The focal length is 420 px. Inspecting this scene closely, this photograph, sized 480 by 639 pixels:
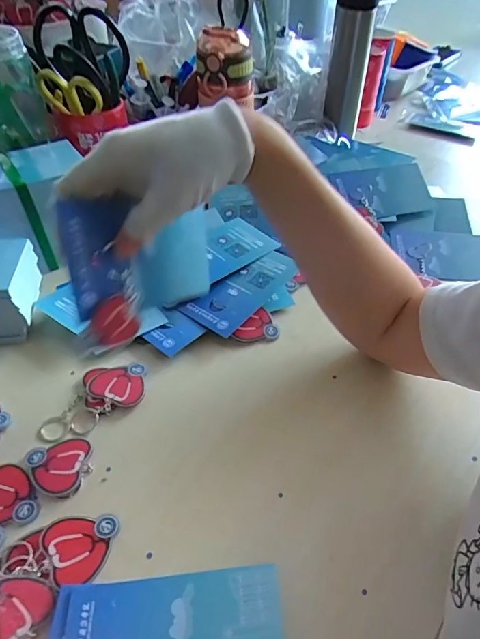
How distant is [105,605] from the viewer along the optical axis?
0.842 feet

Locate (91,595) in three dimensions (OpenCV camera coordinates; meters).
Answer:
(-0.097, 0.181, 0.261)

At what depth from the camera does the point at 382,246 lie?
360 mm

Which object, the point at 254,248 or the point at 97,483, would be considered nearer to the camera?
the point at 97,483

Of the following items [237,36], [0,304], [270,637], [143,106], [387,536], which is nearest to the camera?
[270,637]

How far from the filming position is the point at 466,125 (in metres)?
0.978

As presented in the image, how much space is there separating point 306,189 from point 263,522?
0.259 m

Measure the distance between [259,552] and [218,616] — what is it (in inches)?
2.17

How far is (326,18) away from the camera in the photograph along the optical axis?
3.465 ft

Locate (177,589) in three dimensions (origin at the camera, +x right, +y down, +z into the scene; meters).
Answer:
(-0.041, 0.181, 0.262)

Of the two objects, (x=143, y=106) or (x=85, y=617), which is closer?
(x=85, y=617)

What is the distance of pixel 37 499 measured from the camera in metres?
0.324

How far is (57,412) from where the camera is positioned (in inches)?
15.19

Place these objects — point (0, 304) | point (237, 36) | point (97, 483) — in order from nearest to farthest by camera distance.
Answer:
point (97, 483) → point (0, 304) → point (237, 36)

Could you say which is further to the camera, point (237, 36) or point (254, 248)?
point (237, 36)

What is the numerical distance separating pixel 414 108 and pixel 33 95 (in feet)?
2.827

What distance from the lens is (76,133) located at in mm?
578

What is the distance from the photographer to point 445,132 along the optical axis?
952 millimetres

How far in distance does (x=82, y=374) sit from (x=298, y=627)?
290mm

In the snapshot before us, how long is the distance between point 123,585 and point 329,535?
0.502 feet

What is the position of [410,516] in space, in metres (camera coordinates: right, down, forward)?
(0.139, 0.161, 0.314)

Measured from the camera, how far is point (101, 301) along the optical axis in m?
0.308

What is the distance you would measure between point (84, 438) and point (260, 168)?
0.864 ft
